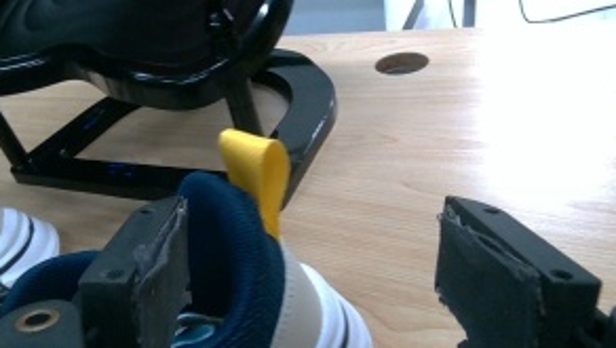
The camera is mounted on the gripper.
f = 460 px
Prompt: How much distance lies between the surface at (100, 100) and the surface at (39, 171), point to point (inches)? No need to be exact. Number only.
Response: 5

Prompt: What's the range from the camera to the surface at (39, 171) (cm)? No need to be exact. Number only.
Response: 38

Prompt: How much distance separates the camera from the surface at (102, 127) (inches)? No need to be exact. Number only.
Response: 17

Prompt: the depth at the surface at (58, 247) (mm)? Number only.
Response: 283

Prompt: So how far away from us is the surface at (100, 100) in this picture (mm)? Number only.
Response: 478

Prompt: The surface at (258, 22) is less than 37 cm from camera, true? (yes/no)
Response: yes

